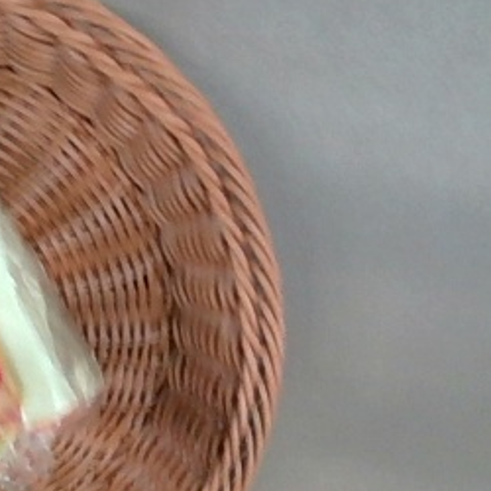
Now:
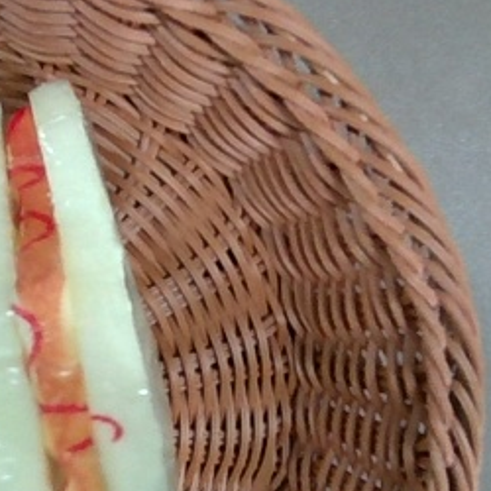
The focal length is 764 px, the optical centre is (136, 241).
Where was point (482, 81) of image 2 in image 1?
out of view
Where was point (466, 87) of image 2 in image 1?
out of view
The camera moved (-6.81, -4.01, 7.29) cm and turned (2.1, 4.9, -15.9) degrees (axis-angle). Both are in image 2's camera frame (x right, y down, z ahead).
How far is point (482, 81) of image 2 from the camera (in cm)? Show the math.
Same point in image 1: out of view, so can't triangulate
Depth ≈ 23.1 cm
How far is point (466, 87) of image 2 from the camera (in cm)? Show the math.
Same point in image 1: out of view, so can't triangulate
Depth ≈ 23.1 cm
